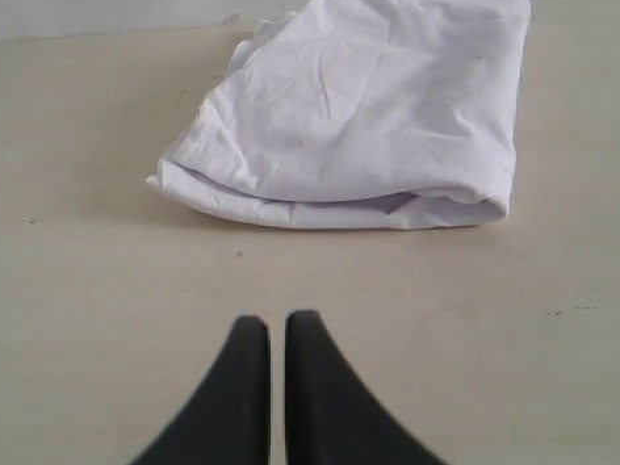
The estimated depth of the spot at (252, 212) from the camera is 16.2 inches.
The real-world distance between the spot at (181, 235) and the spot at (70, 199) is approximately 4.4 inches.
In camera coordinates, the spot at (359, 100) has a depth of 17.2 inches.
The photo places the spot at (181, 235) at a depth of 16.6 inches.
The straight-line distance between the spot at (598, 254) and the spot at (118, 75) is 18.4 inches.
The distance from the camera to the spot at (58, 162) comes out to 20.3 inches.
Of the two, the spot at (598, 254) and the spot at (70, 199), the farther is the spot at (70, 199).
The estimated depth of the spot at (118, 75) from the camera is 24.7 inches.
